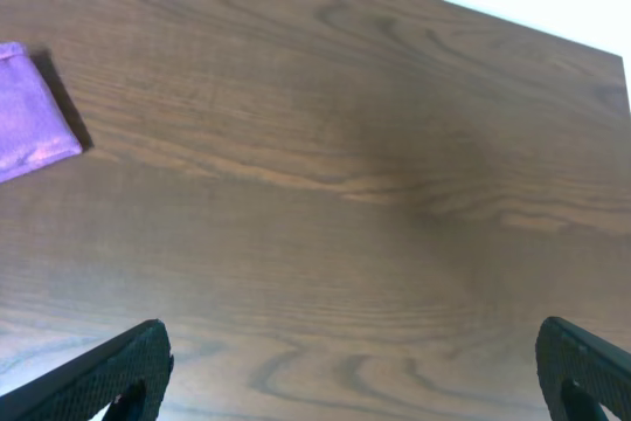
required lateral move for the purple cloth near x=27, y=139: left
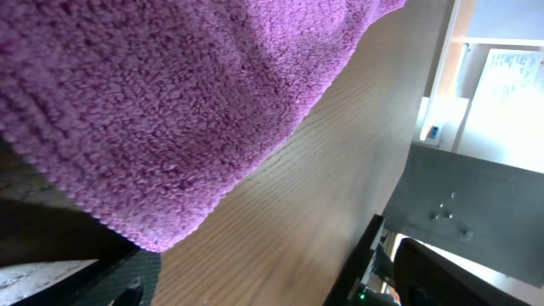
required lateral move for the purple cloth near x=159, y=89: left
